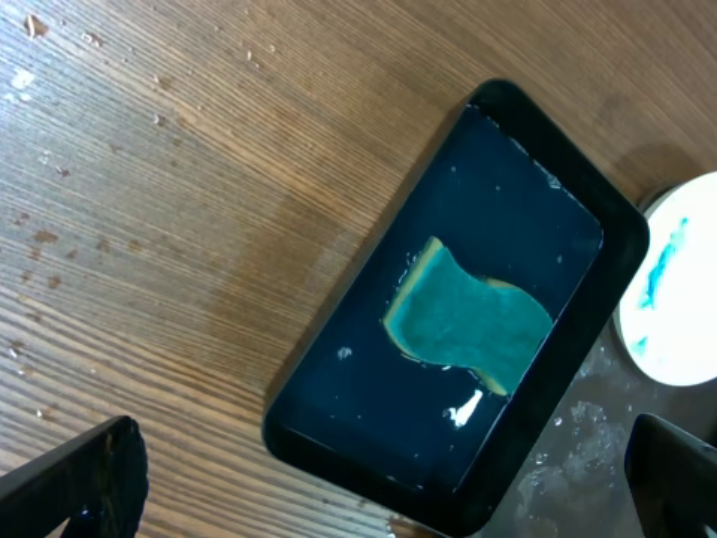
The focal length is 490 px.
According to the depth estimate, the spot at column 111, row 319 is 282 millimetres from the camera.
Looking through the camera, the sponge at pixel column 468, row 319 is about 319 millimetres away.
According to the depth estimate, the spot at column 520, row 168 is 347 millimetres from the camera.
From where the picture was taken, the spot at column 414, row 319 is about 307 millimetres away.
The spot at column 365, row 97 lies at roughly 311 millimetres from the camera.
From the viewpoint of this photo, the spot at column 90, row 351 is 281 millimetres away.
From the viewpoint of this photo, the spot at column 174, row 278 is 290 millimetres away.
